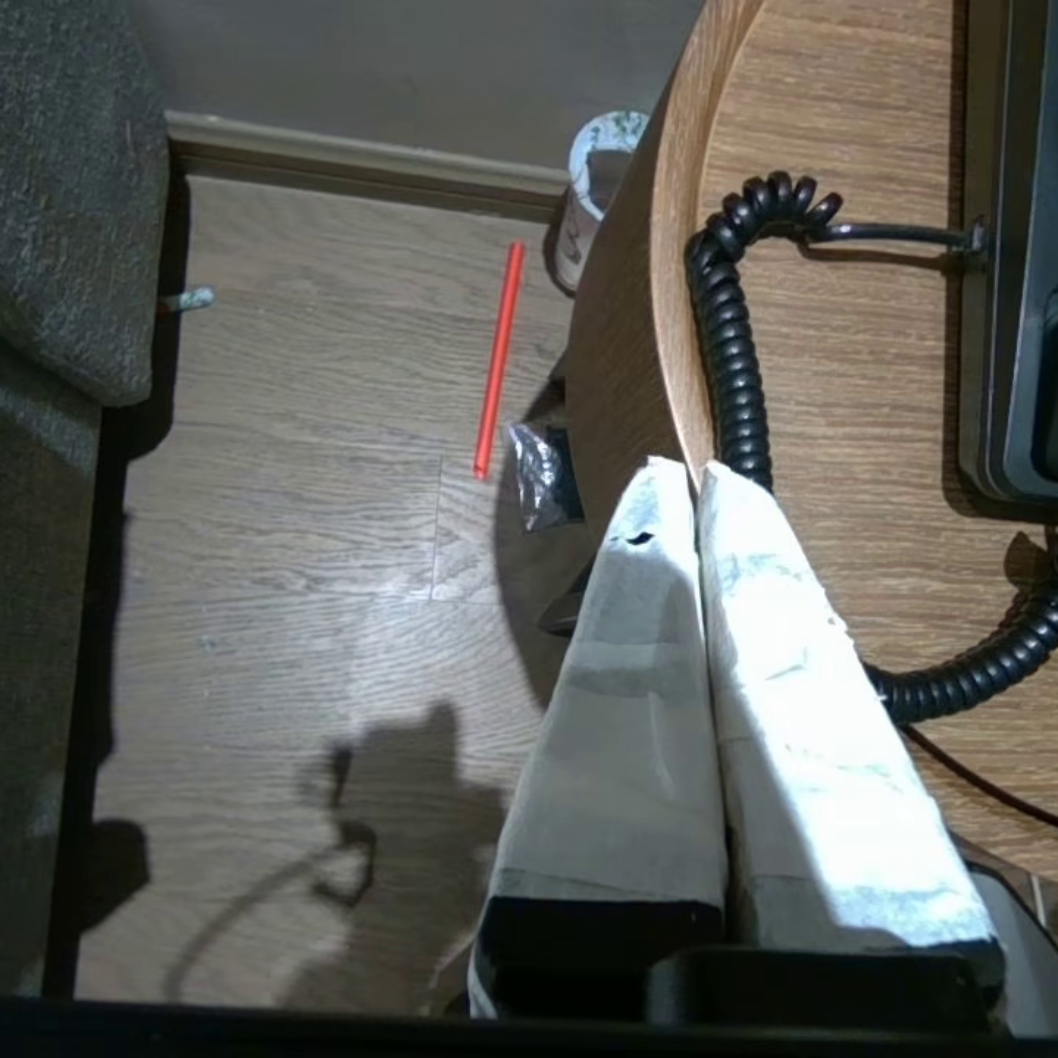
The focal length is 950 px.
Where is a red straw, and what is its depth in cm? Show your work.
Location: (512, 281)
Edge pixels: (478, 478), (518, 242)
Span in pixels = √((518 − 478)² + (478 − 242)²) = 239 px
Physical span ≈ 23.8 cm
Depth = focal length × physical span / span in pixels = 950 × 23.8 / 239 = 94.6 cm
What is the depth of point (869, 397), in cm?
31.8
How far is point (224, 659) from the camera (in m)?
0.820
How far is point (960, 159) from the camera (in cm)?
32.9
